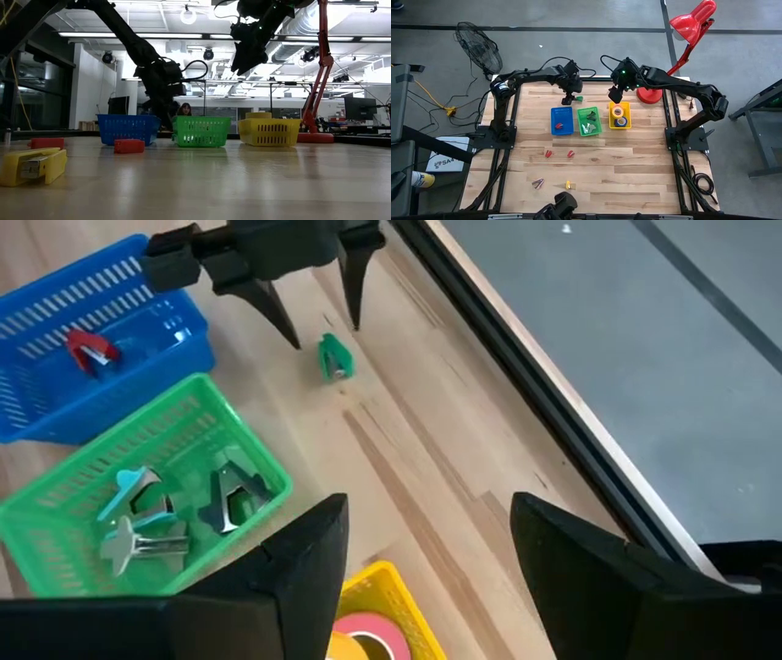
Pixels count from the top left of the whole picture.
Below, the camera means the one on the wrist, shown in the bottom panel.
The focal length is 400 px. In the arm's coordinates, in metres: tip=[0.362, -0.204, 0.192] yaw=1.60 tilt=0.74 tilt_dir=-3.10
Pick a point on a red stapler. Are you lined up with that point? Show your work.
Red stapler: pixel (89, 350)
Where the gripper would land, going straight down: (414, 565)
Error right in the picture ≈ -0.266 m
Error up in the picture ≈ 0.165 m
Picture right, in the arm's axes = (cos(yaw), sin(yaw)) = (cos(1.60), sin(1.60)) = (-0.029, 1.000)
Picture up, in the arm's axes = (-sin(yaw), cos(yaw)) = (-1.000, -0.029)
Move = error right · picture right + error up · picture up = -0.266 · (-0.029, 1.000) + 0.165 · (-1.000, -0.029) = (-0.157, -0.271) m
New position = tip + move = (0.362, -0.204) + (-0.157, -0.271) = (0.205, -0.475) m
Distance to move = √((-0.157)² + (-0.271)²) = 0.313 m
Lined up (within 0.02 m)? 0.313 ≥ 0.02, so no
